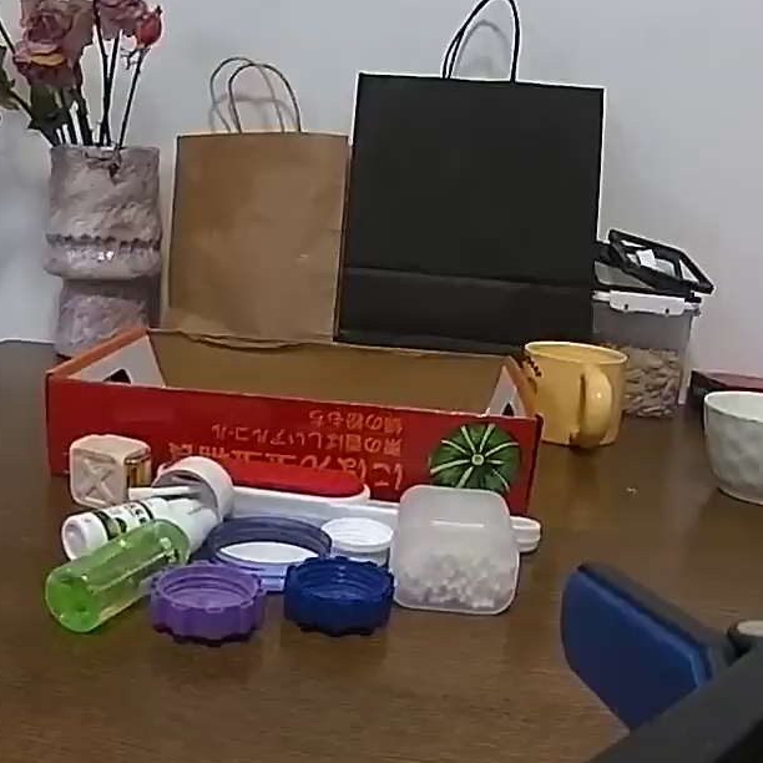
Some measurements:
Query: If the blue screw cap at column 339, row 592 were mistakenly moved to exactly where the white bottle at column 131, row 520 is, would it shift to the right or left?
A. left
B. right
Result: A
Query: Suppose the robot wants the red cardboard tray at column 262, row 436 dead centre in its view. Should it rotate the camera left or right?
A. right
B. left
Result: B
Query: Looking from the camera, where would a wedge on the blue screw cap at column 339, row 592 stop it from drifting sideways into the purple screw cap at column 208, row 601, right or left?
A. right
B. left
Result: B
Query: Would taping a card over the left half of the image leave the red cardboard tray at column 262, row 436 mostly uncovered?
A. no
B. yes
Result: A
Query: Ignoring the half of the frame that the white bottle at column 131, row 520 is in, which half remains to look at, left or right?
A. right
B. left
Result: A
